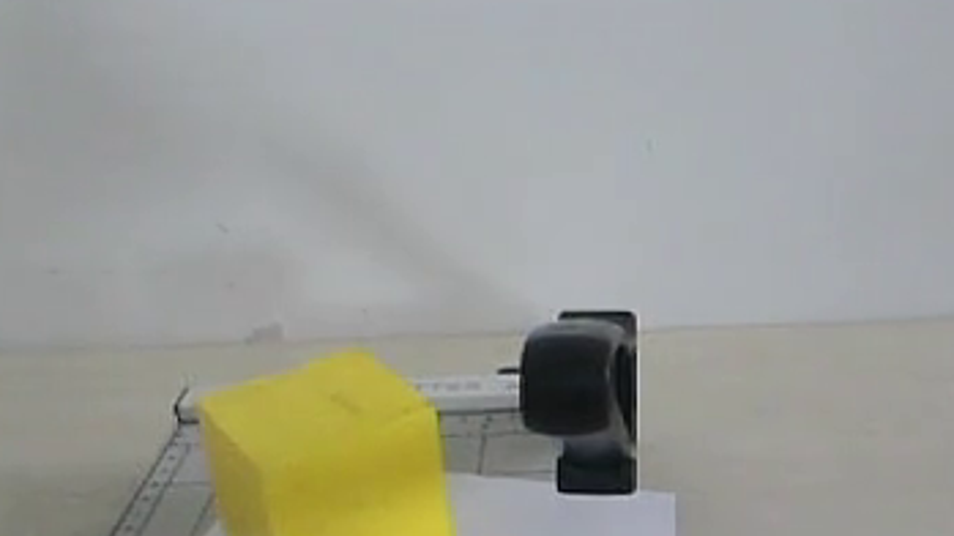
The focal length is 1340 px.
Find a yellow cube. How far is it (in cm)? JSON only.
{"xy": [323, 452], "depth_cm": 41.9}
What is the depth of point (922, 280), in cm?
69.1
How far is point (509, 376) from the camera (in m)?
0.581
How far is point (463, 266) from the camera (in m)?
0.714
